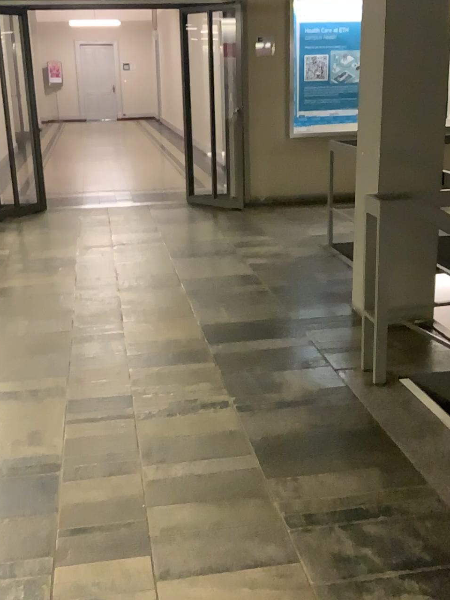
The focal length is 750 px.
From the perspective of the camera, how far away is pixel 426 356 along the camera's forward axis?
3.96 metres

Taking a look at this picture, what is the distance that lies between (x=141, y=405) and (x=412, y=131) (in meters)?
2.09

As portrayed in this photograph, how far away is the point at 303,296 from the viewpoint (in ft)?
16.2

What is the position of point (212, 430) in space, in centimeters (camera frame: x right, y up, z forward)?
(-6, -56, 321)

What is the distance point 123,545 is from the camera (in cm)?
245

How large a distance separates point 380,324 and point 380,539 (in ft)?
5.47

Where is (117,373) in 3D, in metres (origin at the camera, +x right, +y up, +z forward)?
(-0.55, -0.37, 3.80)

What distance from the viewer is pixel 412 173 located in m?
4.10

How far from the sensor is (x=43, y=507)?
2.67m

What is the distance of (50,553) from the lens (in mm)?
2423

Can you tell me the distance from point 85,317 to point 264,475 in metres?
2.14

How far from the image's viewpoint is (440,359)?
3.81m

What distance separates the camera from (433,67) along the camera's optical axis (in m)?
4.03

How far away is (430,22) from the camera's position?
13.0 ft

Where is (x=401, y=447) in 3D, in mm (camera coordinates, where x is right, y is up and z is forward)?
(711, -593, 3023)
